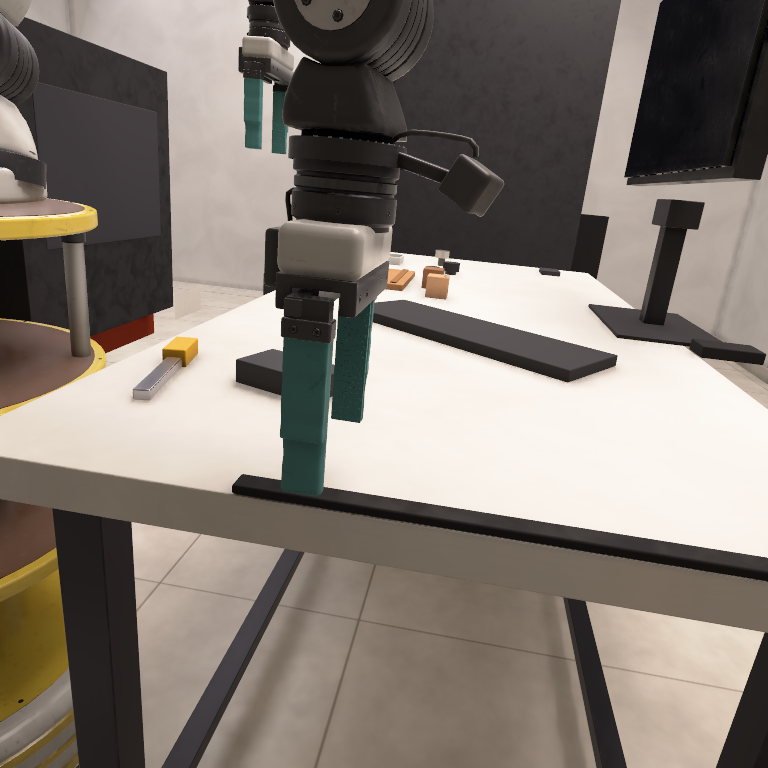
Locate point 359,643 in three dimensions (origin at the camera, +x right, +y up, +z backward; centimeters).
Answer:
(-5.5, -57.8, -131.1)

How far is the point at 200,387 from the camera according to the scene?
2.125 feet

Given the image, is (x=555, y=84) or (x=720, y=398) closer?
(x=720, y=398)

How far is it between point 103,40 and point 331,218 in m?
5.60

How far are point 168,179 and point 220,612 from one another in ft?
3.62

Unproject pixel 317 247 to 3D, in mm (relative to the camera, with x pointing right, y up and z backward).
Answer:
(-36, 73, -315)

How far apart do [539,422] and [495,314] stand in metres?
0.59

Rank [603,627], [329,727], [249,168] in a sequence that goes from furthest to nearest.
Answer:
[249,168]
[603,627]
[329,727]

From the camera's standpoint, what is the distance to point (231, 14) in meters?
4.52

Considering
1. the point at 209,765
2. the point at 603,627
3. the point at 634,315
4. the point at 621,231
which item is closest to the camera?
the point at 209,765

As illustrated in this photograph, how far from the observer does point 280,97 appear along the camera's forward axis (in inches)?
39.09

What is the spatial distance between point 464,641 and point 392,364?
84.2cm

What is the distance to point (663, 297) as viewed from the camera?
1179mm

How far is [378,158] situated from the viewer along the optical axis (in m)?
0.33

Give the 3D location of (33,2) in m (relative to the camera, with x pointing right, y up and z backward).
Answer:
(-2.584, 2.813, -4.343)

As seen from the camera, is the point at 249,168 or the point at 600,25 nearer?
the point at 600,25

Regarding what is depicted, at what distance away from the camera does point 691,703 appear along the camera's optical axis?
123.3 centimetres

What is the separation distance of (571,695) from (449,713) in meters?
0.27

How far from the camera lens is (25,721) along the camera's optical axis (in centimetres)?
84.5

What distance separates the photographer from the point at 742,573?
0.39 meters

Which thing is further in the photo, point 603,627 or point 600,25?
point 600,25

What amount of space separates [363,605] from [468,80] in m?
2.09

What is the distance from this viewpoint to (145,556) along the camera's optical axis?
1.53 m
